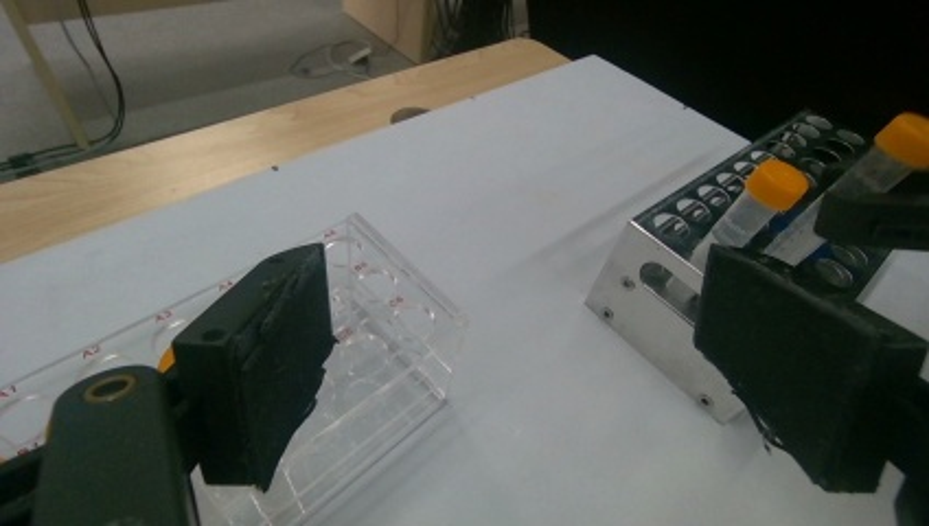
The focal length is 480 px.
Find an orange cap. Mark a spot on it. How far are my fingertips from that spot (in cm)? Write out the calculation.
Where the fingertips would meet: pixel (506, 271), depth ≈ 11.2 cm
Orange cap: pixel (776, 183), depth ≈ 19.5 cm
Forward = object depth - fingertip depth = 19.5 - 11.2 = 8.3 cm
Right of the fingertips ≈ 11.9 cm
Down from the fingertips ≈ -3.5 cm
Distance = sqrt(forward^2 + right^2 + down^2) = sqrt(8.3^2 + 11.9^2 + (-3.5)^2) = 14.9 cm
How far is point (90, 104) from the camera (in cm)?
144.6
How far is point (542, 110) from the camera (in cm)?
45.4
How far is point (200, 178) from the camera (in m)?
0.361
